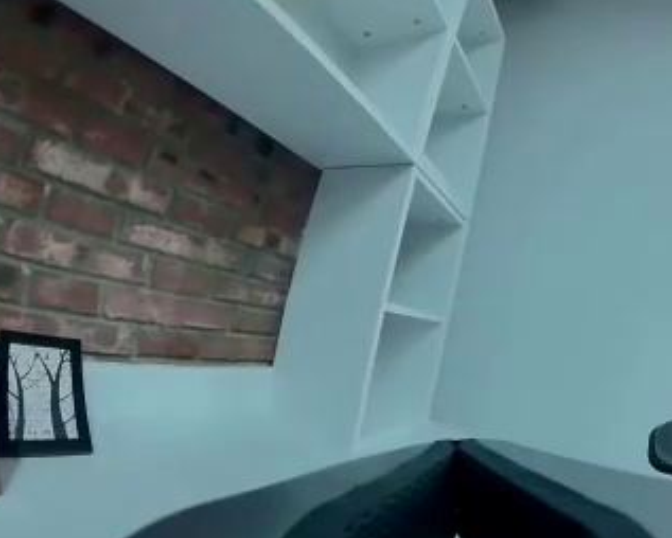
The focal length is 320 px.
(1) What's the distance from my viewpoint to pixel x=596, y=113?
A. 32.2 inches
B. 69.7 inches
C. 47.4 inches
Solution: A. 32.2 inches
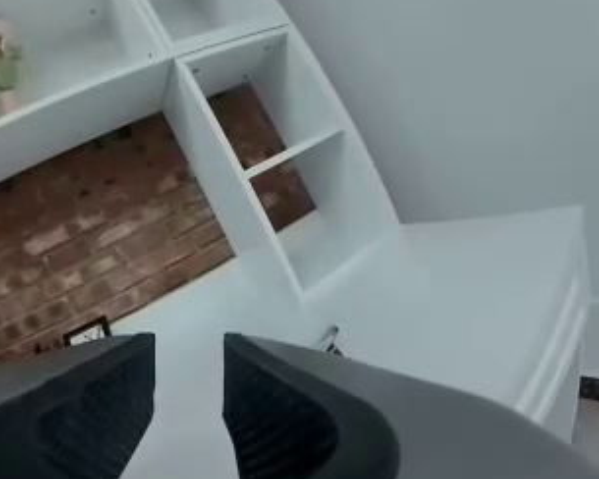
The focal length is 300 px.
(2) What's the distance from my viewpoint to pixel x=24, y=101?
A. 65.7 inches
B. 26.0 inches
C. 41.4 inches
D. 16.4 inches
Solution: D. 16.4 inches
